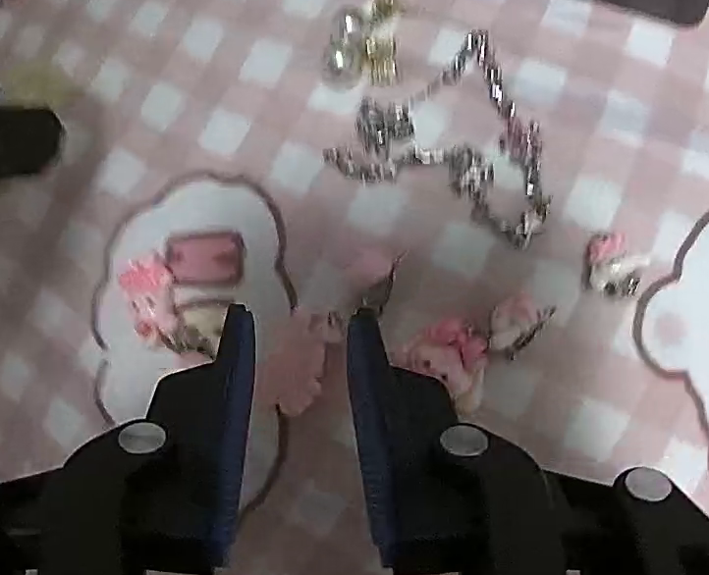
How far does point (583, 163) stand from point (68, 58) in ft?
0.548

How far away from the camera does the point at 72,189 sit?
17.1 centimetres

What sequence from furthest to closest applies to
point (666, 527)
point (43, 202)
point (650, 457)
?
point (43, 202), point (650, 457), point (666, 527)

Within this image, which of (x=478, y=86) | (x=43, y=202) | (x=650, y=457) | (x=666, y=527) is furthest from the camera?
(x=43, y=202)

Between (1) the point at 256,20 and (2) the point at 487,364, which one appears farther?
(1) the point at 256,20

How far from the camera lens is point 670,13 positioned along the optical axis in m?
0.136

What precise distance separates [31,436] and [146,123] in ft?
0.336

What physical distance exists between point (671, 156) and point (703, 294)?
3.5 cm

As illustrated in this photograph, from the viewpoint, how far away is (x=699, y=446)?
12.4cm

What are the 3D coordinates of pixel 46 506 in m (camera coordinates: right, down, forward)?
(-0.034, 0.027, 0.060)

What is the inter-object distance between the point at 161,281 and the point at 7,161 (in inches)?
2.08

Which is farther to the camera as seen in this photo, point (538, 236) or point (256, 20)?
point (256, 20)

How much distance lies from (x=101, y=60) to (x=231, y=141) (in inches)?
2.41

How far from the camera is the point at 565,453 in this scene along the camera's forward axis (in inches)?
5.19

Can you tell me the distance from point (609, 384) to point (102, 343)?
0.132 m

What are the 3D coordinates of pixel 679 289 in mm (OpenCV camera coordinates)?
(78, 4, 131)

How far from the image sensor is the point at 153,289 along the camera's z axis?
15.9cm

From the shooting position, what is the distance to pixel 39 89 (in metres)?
0.181

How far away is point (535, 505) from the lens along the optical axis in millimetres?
69

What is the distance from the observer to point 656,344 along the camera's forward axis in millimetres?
131

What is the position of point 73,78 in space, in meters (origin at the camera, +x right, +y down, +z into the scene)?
(-0.094, -0.068, 0.178)

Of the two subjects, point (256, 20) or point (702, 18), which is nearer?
point (702, 18)

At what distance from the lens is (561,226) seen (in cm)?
14.0
